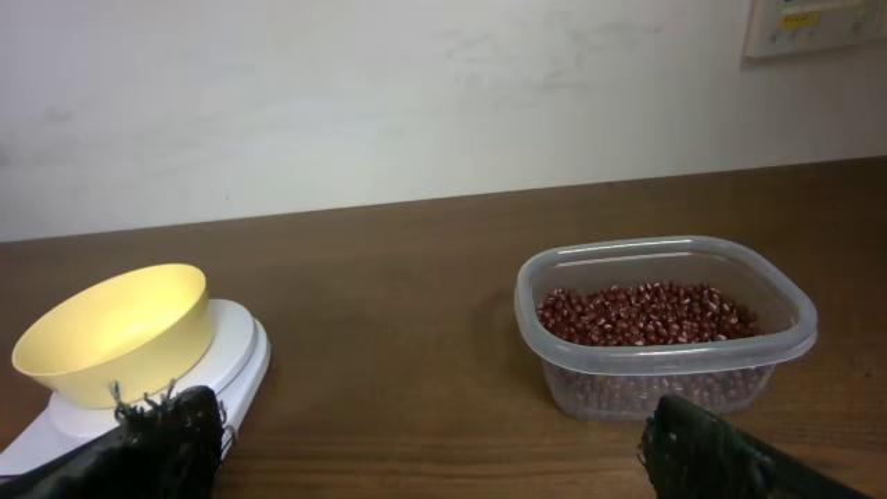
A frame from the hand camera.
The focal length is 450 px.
In normalised coordinates running from -1 at the right edge to +1 at the left edge, is the bowl at (125, 333)'s horizontal coordinate negative or positive?
Options: negative | positive
Answer: positive
Where should a highlight box go to cover the bowl at (125, 333), right or left?
Options: left | right
Answer: left
To drag the scale at (229, 369) toward the centre of the photo, which way should it be pulled, left or right?
Options: right | left
Answer: right
